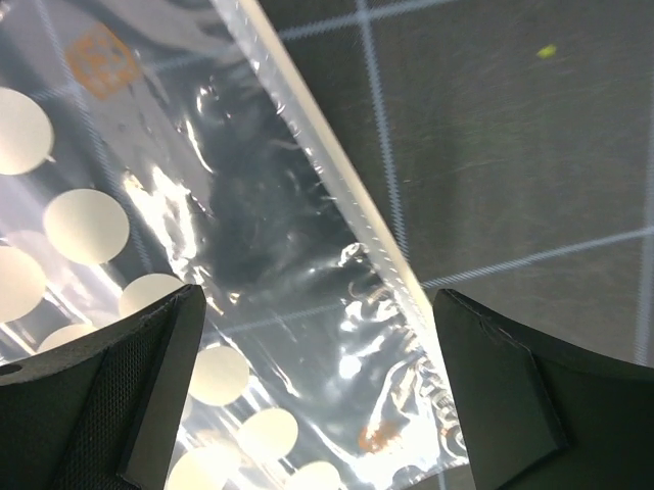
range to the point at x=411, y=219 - 164 millimetres
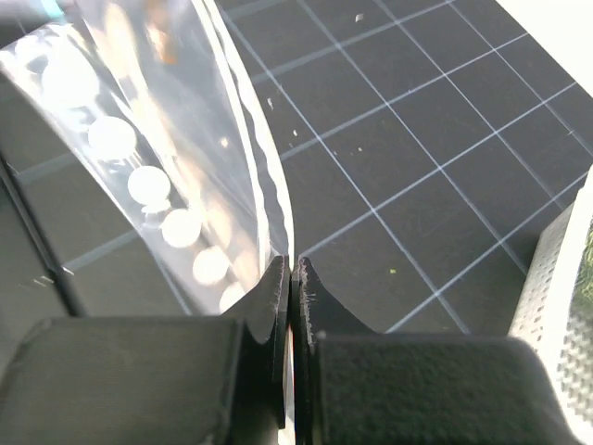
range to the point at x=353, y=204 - 393 millimetres
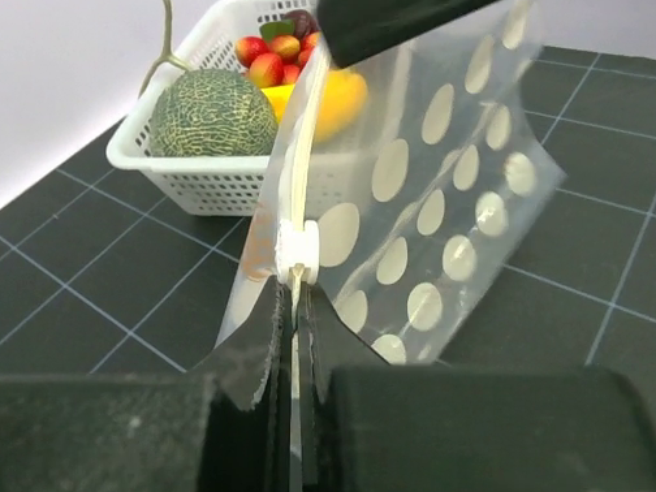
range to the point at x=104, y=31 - 650 millimetres
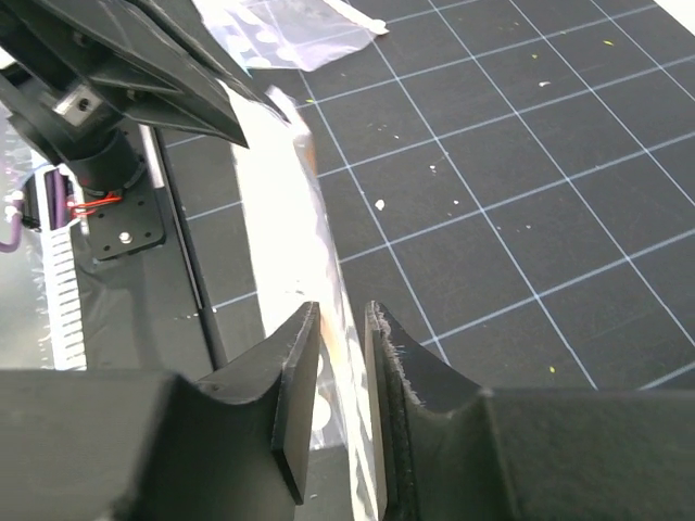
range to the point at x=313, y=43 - 544 millimetres
